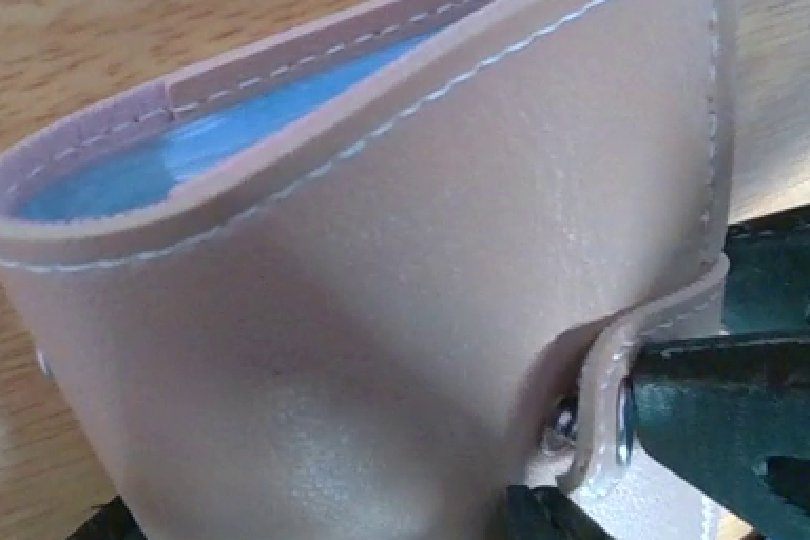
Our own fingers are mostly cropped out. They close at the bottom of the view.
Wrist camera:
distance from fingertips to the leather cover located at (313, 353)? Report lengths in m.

0.034 metres

